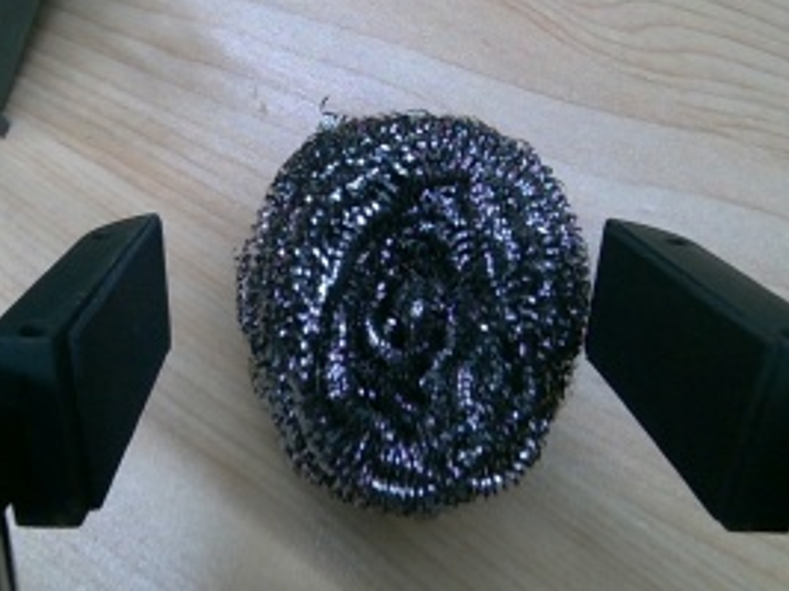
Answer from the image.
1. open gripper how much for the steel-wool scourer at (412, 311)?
0.048m
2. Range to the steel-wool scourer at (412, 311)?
0.102m
